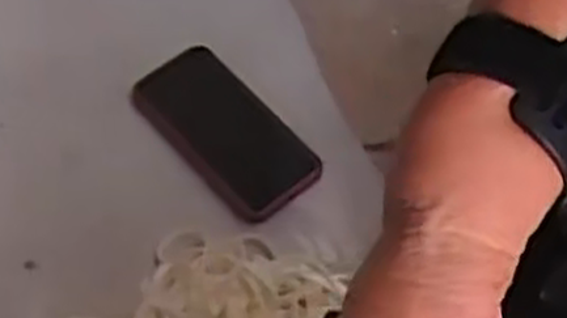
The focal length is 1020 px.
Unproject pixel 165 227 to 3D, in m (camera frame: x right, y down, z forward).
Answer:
(-0.096, 0.055, 0.828)

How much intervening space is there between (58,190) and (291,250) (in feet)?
0.645

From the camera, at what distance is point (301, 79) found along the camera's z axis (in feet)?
2.997

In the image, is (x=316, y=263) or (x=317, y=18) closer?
(x=316, y=263)

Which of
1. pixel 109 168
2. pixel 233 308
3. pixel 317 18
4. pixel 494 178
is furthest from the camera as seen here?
pixel 317 18

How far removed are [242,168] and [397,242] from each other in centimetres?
59.4

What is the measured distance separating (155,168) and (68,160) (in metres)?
0.073

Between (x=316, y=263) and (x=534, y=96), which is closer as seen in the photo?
(x=534, y=96)

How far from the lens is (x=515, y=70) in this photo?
0.973ft

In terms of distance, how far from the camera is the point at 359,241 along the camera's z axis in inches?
33.38

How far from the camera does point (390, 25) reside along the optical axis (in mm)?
999

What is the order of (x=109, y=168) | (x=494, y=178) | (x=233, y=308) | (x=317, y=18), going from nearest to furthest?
(x=494, y=178)
(x=233, y=308)
(x=109, y=168)
(x=317, y=18)

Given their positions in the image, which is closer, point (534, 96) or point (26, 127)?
point (534, 96)

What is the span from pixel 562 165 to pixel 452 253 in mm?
44

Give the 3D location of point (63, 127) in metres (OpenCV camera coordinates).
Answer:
(-0.191, -0.027, 0.876)

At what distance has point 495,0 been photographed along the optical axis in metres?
0.309

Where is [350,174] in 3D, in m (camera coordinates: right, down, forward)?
(0.056, 0.013, 0.873)

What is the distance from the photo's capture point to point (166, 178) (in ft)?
2.810

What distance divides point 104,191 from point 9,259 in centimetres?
9.4

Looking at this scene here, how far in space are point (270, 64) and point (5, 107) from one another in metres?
0.236

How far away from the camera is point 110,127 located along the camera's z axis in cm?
88.1

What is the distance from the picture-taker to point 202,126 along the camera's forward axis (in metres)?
0.888

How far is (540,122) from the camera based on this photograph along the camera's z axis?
296mm
